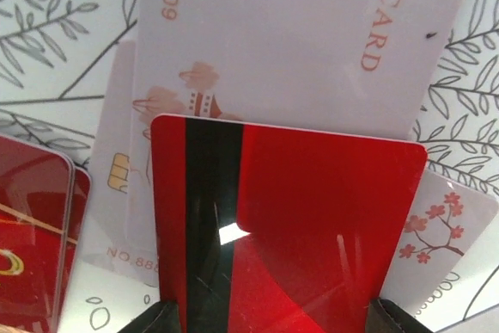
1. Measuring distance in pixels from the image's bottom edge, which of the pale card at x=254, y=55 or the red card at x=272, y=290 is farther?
the pale card
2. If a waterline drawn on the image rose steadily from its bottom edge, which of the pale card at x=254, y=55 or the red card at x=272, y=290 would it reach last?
the pale card
